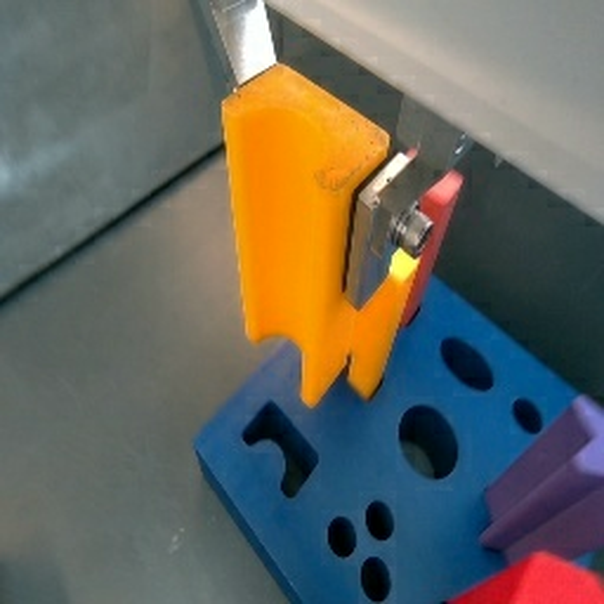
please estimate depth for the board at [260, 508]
239 mm
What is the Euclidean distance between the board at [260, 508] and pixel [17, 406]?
235 mm
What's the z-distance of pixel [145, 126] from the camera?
448 mm
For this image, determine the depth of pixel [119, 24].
439 mm
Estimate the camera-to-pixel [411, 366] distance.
295 mm
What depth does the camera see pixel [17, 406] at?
318 mm
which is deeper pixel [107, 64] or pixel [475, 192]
pixel [107, 64]
